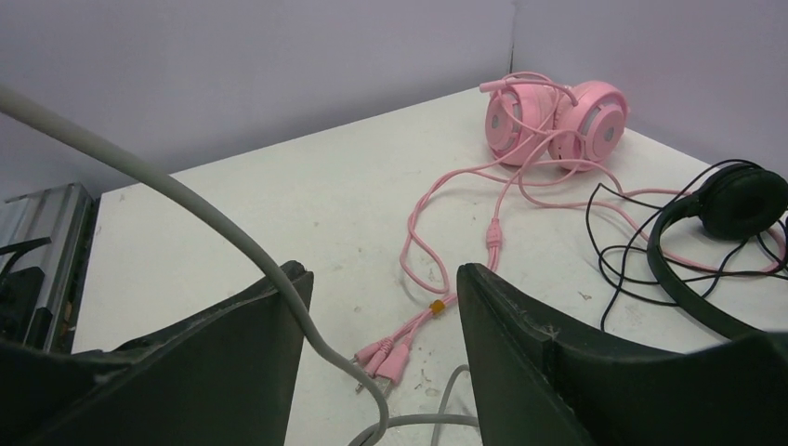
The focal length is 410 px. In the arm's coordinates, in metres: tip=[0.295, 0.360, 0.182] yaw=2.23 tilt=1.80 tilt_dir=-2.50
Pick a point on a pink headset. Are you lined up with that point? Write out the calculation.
Pink headset: pixel (529, 113)
Where the gripper would land if lowered straight down: below the picture
Gap right in the picture ≈ 0.151 m
Gap up in the picture ≈ 0.323 m
Picture right, in the arm's axes = (cos(yaw), sin(yaw)) = (cos(2.23), sin(2.23)) = (-0.612, 0.790)
Picture up, in the arm's axes = (-sin(yaw), cos(yaw)) = (-0.790, -0.612)
Move = gap right × picture right + gap up × picture up = 0.151 × (-0.612, 0.790) + 0.323 × (-0.790, -0.612) = (-0.348, -0.078) m
Goal = tip + move = (0.295, 0.360) + (-0.348, -0.078) = (-0.053, 0.282) m
Length of the move = √((-0.348)² + (-0.078)²) = 0.357 m
Lined up (within 0.02 m)? 0.357 ≥ 0.02, so no
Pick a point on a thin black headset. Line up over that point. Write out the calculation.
Thin black headset: pixel (740, 200)
Where the gripper would land if lowered straight down: below the picture
Gap right in the picture ≈ 0.306 m
Gap up in the picture ≈ 0.188 m
Picture right, in the arm's axes = (cos(yaw), sin(yaw)) = (cos(2.23), sin(2.23)) = (-0.612, 0.790)
Picture up, in the arm's axes = (-sin(yaw), cos(yaw)) = (-0.790, -0.612)
Move = gap right × picture right + gap up × picture up = 0.306 × (-0.612, 0.790) + 0.188 × (-0.790, -0.612) = (-0.336, 0.127) m
Goal = tip + move = (0.295, 0.360) + (-0.336, 0.127) = (-0.041, 0.487) m
Length of the move = √((-0.336)² + 0.127²) = 0.359 m
Lined up already (within 0.02 m)? 0.359 ≥ 0.02, so no
